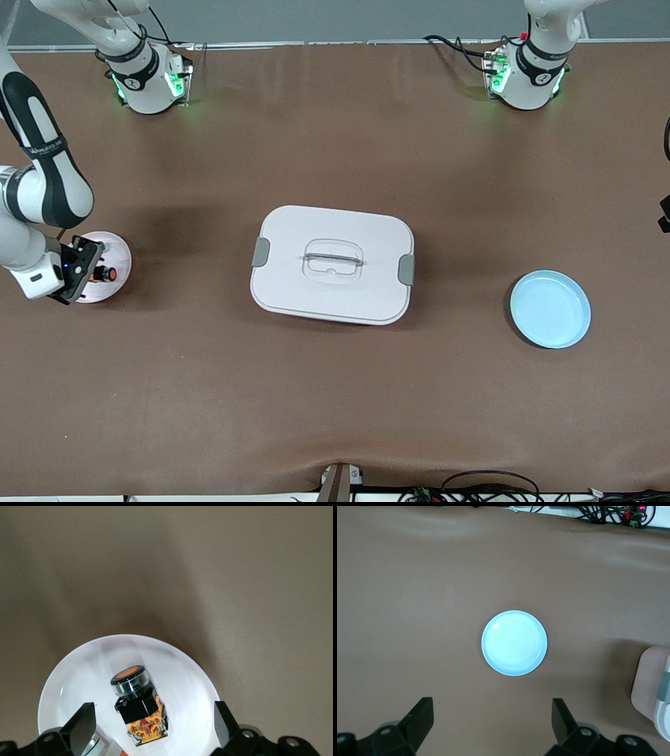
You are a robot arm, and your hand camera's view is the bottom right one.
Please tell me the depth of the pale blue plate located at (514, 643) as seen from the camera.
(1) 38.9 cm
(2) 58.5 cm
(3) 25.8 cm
(2)
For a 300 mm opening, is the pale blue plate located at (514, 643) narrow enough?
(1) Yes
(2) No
(1)
